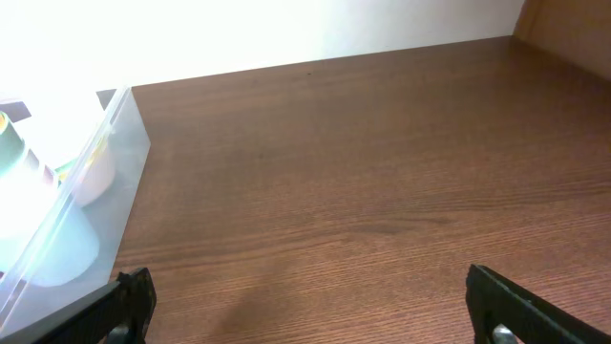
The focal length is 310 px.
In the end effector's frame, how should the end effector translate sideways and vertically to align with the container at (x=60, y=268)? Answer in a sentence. It's 16.7 cm to the left and 7.8 cm down in the gripper's frame.
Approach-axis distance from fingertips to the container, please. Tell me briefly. 9.1 cm in the pointing direction.
